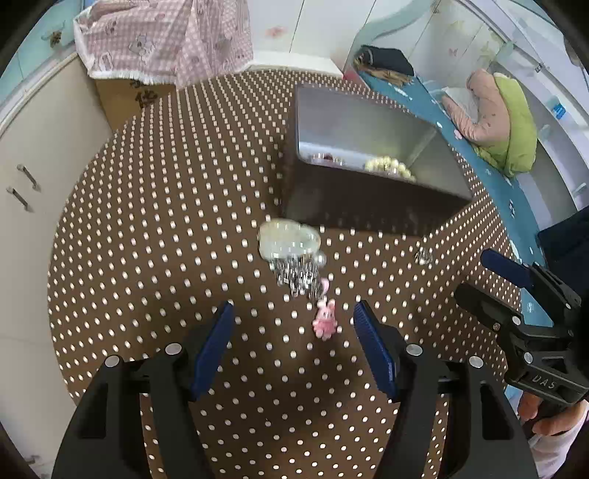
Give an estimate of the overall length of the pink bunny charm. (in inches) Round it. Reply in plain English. Measured end to end, the pink bunny charm is approximately 1 inch.
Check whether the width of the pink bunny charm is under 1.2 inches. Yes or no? yes
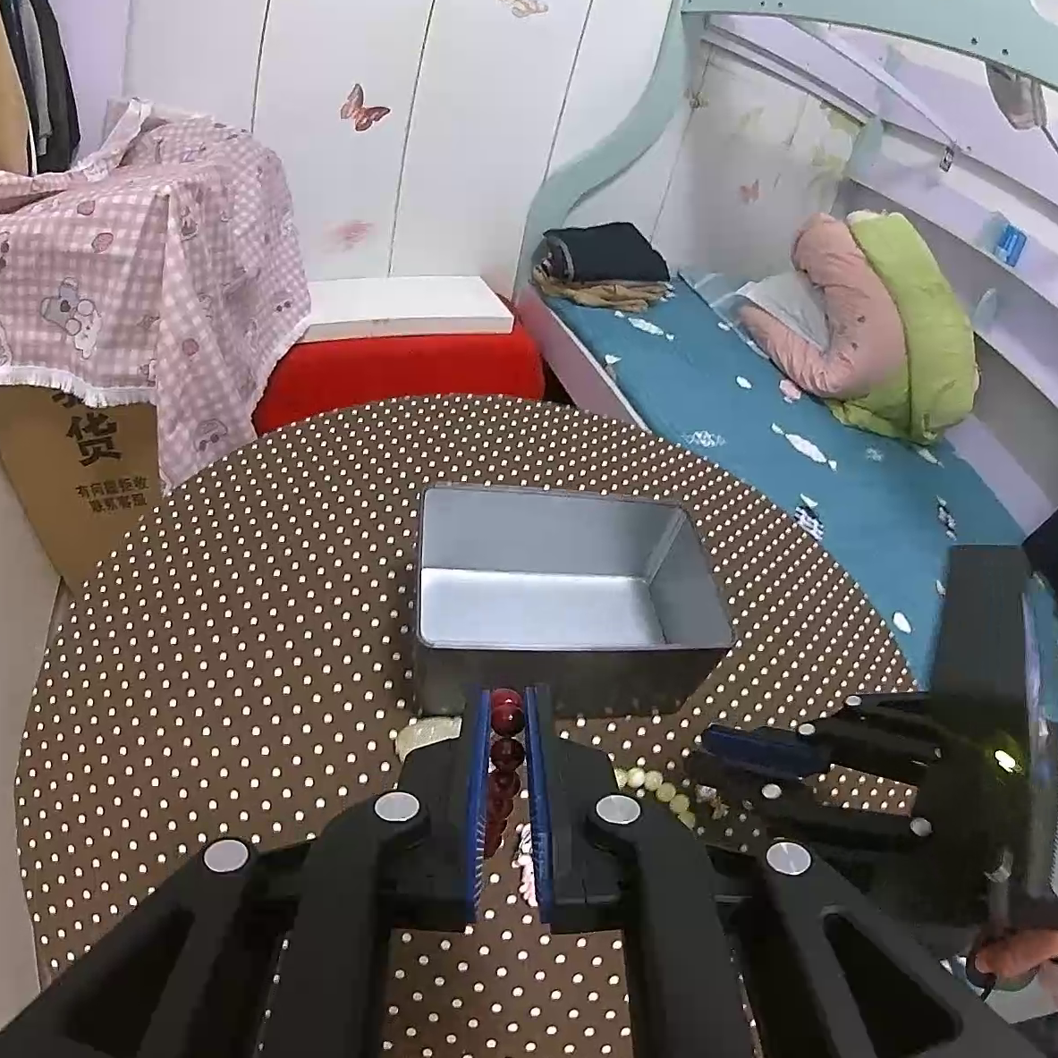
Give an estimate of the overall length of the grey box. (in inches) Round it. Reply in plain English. Measured end to end, the grey box is approximately 6 inches.
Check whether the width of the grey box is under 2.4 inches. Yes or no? no
